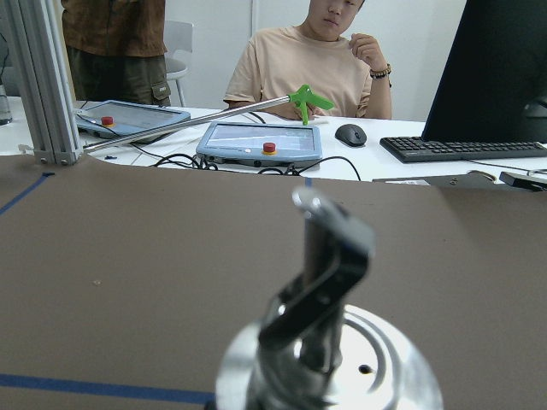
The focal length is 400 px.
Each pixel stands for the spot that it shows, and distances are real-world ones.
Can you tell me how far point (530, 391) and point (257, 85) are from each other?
118.8cm

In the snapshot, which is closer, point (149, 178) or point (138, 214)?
point (138, 214)

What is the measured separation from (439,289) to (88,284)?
1.196 feet

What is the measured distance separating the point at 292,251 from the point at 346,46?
1098mm

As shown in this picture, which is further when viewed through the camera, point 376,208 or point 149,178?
point 149,178

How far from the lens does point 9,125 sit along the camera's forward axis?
1.08 metres

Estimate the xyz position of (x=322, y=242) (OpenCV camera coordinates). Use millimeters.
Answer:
(22, 18, 182)

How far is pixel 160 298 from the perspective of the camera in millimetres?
388

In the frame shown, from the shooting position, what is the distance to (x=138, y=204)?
543 millimetres

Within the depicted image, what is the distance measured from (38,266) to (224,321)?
0.22 meters

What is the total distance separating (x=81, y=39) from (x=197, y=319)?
147.0 cm

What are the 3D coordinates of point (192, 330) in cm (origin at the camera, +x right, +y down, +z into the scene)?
(-7.4, 11.4, 35.5)

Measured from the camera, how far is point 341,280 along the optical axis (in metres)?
0.18

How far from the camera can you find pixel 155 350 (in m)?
0.33

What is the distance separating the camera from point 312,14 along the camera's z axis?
1.29 meters

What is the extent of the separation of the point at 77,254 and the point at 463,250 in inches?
17.91

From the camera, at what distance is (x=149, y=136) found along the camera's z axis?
976mm

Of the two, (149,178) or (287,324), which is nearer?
(287,324)

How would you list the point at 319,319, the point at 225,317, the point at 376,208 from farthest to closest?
1. the point at 376,208
2. the point at 225,317
3. the point at 319,319

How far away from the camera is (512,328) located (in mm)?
376

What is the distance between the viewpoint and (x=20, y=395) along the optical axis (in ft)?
0.95

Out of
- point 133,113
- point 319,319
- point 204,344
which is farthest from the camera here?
point 133,113

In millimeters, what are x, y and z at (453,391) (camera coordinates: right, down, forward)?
(142, 149, 313)
